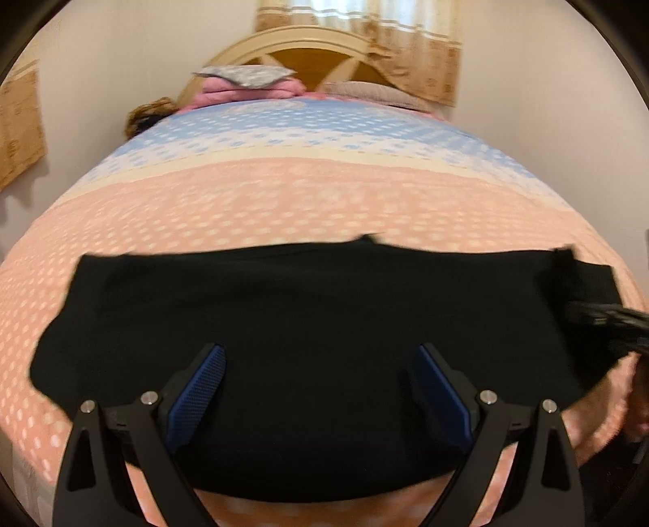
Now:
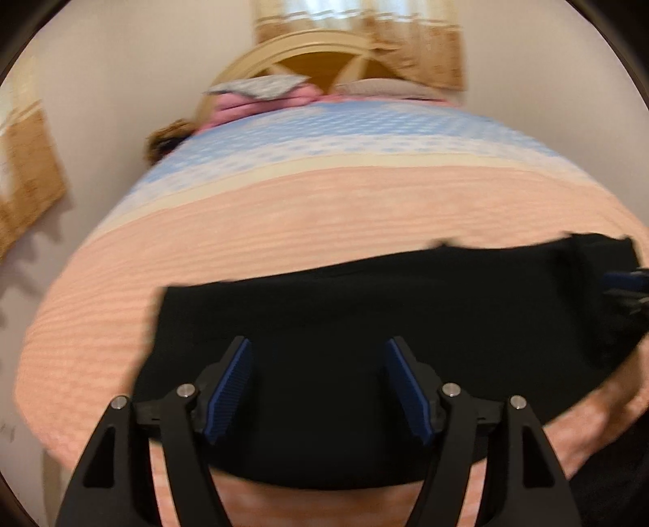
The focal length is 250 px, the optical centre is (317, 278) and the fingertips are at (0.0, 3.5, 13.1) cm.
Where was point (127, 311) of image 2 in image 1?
[58, 277]
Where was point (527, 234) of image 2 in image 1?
[481, 243]
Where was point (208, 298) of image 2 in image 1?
[119, 266]
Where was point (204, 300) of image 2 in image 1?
[116, 269]
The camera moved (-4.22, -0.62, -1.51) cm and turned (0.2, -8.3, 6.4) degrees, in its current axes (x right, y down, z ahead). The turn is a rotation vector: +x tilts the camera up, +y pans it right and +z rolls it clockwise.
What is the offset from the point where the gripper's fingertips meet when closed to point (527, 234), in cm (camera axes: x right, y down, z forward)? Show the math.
Same point in image 1: (481, 243)
Lens distortion: too large to triangulate
Estimated depth: about 20.8 cm
Right of the camera: about 24.0 cm
Down from the camera: about -5.0 cm
Offset = (right, down, depth) - fingertips = (24.0, -5.0, 20.8) - (0.0, 3.5, 13.1) = (24.0, -8.5, 7.7) cm
Would closing now pinch that exact spot? no
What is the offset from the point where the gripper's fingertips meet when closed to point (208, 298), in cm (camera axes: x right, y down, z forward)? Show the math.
Same point in image 1: (119, 266)
Lens distortion: too large to triangulate
Estimated depth: about 17.9 cm
Right of the camera: about -8.4 cm
Down from the camera: about 1.5 cm
Offset = (right, down, depth) - fingertips = (-8.4, 1.5, 17.9) - (0.0, 3.5, 13.1) = (-8.4, -2.0, 4.8) cm
Would closing now pinch that exact spot? no
